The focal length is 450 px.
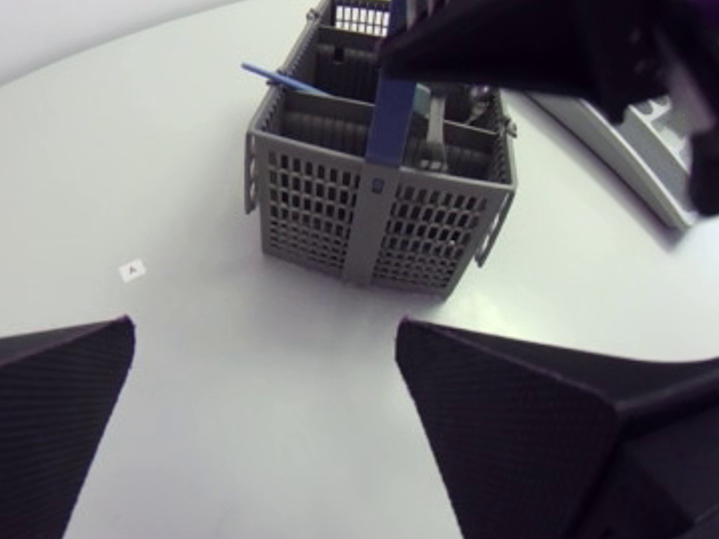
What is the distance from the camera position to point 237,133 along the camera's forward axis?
0.398 metres

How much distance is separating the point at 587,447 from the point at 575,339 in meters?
0.306

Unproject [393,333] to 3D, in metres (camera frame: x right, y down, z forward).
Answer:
(0.024, 0.043, 0.307)

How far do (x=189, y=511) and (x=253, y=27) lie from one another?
0.551 meters

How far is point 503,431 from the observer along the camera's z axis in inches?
2.87

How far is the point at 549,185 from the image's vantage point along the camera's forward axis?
41.7 centimetres

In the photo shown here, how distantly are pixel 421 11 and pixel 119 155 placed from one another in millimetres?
337

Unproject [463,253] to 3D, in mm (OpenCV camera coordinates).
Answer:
(66, -9, 281)

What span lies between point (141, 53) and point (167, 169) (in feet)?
0.750

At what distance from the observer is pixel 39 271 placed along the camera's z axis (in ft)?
0.935

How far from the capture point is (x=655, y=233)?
15.95 inches

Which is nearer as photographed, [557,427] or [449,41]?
[557,427]

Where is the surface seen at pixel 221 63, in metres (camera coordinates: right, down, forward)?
(-0.153, -0.237, 0.465)

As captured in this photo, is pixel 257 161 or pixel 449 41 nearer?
pixel 449 41

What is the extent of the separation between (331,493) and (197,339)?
132 millimetres

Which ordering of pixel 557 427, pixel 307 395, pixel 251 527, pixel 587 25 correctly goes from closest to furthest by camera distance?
pixel 557 427 < pixel 587 25 < pixel 251 527 < pixel 307 395

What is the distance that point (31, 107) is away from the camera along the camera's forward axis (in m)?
0.389

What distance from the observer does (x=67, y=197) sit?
32.8cm

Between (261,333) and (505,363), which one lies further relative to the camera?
(261,333)

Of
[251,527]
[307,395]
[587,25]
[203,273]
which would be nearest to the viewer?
[587,25]

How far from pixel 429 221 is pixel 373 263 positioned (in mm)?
51

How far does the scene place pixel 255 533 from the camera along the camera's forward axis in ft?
0.729

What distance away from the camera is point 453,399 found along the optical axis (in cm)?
9.1
